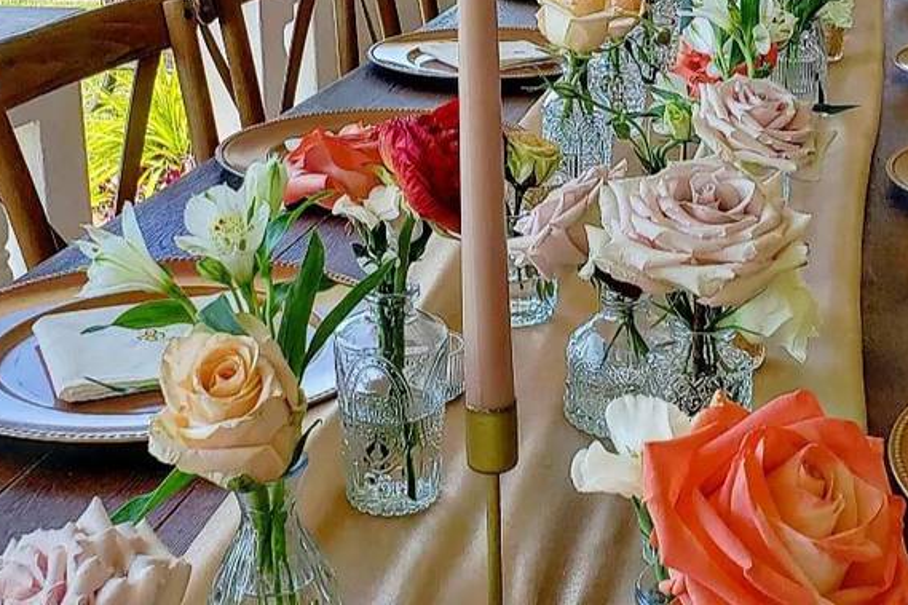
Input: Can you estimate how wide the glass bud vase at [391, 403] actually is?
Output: 0.07 meters.
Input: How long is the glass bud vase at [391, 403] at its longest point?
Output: 0.15 meters.
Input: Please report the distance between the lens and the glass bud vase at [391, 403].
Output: 1.33 meters.
